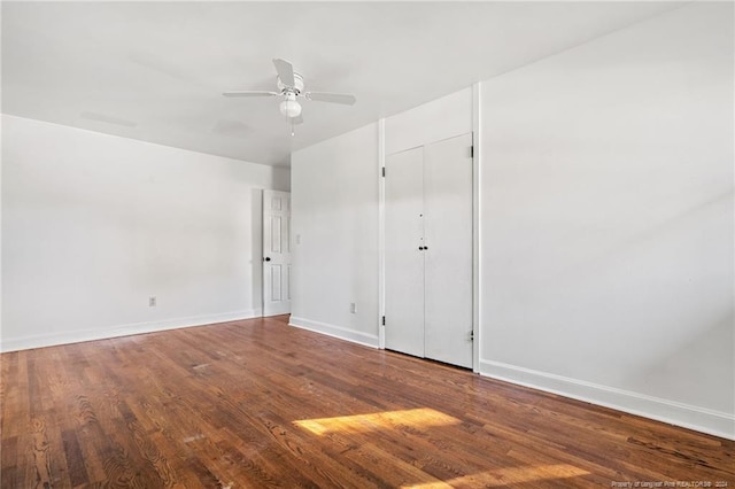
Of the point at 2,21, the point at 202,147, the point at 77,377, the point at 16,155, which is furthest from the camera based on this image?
the point at 202,147

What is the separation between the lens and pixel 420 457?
5.69ft

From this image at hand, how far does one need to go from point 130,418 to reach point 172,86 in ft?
8.84

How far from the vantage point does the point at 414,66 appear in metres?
2.69

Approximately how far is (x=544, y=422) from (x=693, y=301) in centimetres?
116

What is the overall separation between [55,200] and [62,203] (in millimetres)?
70

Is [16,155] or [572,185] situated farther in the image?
[16,155]

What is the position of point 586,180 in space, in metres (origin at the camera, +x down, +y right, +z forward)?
(-0.46, 1.57, 2.39)

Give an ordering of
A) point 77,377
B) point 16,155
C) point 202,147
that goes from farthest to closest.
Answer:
point 202,147, point 16,155, point 77,377

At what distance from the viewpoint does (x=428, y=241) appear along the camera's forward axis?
11.0ft

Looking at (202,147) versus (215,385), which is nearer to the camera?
(215,385)

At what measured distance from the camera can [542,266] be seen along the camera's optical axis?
259 centimetres

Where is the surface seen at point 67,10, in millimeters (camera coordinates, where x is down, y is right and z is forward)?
(-1443, -1854, 2047)

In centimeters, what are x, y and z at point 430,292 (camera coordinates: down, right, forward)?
(48, 63, 333)

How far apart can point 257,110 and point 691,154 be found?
11.8 ft

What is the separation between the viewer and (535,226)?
2.63 m

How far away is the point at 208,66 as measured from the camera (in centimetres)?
265

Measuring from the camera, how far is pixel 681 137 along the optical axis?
2053 mm

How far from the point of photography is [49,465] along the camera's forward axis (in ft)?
5.52

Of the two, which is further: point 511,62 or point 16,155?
point 16,155

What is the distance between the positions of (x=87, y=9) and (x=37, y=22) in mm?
427

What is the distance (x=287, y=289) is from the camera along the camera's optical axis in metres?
5.95

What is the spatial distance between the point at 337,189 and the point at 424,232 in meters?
1.49
